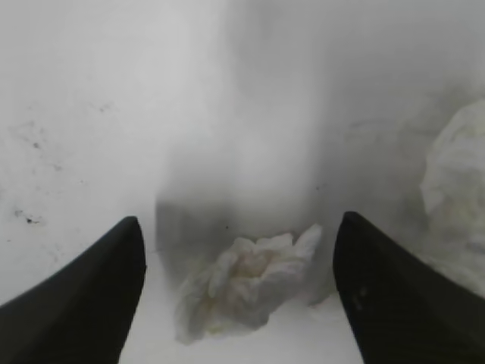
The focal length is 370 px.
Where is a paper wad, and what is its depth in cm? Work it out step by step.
Position in the image: (246, 284)
Edge pixels: (179, 297), (308, 270)
Size in pixels = √((308 - 179)² + (297 - 270)²) = 132 px
Real size ≈ 4.7 cm
Depth = focal length · real size / size in pixels = 370 · 4.7 / 132 = 13.2 cm
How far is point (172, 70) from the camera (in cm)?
11.1
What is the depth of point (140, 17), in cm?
10.7
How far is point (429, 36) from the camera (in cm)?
10.6
